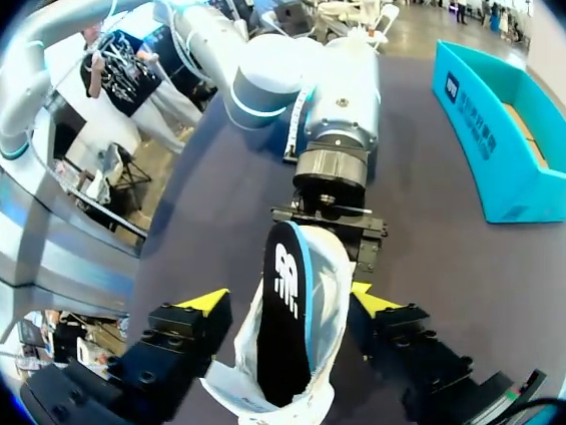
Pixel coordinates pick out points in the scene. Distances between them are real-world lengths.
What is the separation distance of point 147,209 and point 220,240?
182.6cm

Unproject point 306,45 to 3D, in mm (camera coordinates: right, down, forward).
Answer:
(29, -227, 220)

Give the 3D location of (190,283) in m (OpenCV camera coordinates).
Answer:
(-0.154, 0.116, 0.313)

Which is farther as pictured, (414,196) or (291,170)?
(291,170)

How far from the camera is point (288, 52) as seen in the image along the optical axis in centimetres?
21.6

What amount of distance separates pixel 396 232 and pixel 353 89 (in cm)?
19.3

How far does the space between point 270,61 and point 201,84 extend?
112.26 inches

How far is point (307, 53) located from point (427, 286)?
339mm

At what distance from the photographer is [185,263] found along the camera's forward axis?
0.33 meters

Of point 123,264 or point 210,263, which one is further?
point 123,264

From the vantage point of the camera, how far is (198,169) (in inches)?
17.19

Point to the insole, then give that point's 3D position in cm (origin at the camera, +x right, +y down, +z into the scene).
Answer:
[284, 299], at (0.0, 6.9, 16.0)

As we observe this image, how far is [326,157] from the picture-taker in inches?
6.63

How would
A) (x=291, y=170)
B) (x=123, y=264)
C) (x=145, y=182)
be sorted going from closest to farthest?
(x=291, y=170)
(x=123, y=264)
(x=145, y=182)

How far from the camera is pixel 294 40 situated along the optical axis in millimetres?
222

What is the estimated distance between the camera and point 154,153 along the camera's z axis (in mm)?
2172

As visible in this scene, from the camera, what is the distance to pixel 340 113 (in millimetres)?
214

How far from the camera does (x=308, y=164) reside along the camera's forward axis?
0.17 meters
